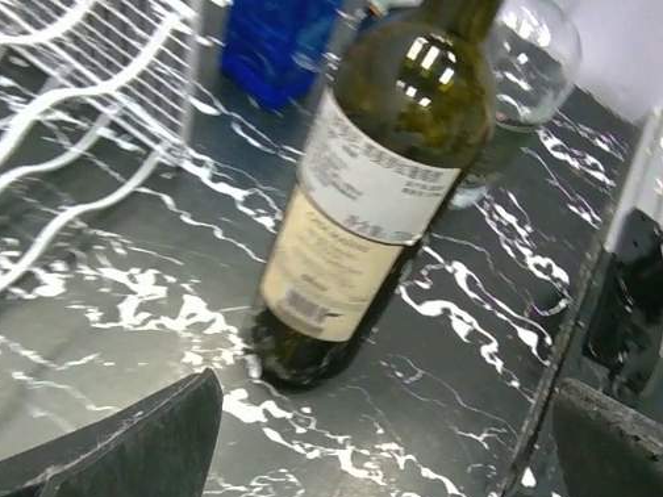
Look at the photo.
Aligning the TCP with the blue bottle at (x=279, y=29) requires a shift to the left.
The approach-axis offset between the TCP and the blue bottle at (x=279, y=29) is 13.4 in.
